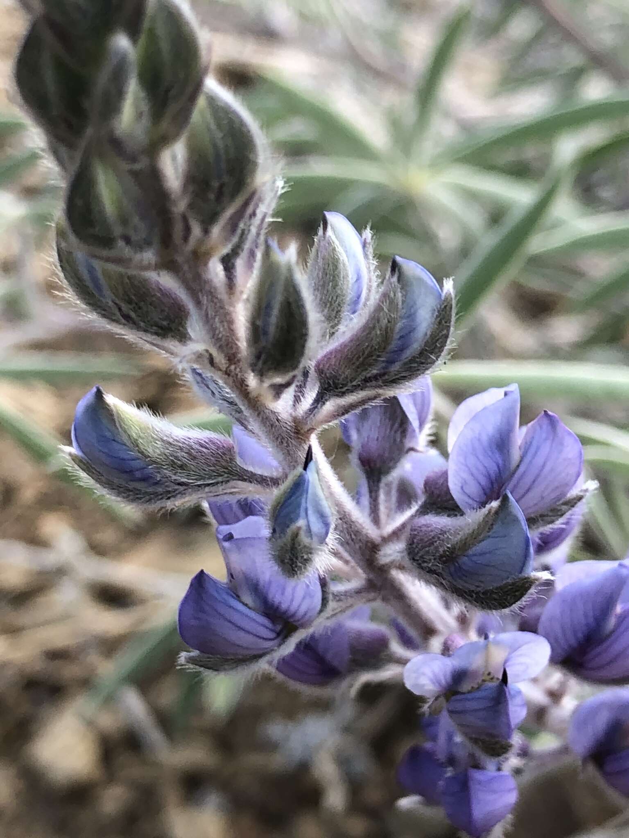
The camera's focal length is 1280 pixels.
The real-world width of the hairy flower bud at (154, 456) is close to 0.5 centimetres.
